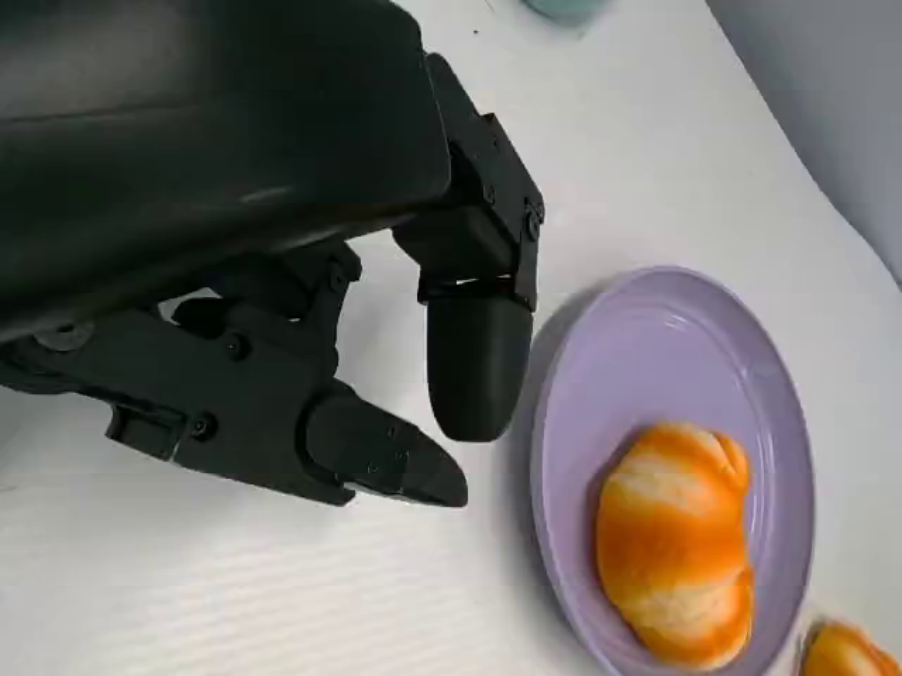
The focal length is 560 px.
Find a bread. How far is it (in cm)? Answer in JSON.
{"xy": [674, 571], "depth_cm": 20.6}
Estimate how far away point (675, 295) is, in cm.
28.3
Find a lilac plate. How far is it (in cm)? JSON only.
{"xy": [665, 345], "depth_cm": 28.5}
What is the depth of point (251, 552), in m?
0.17
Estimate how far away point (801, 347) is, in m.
0.36
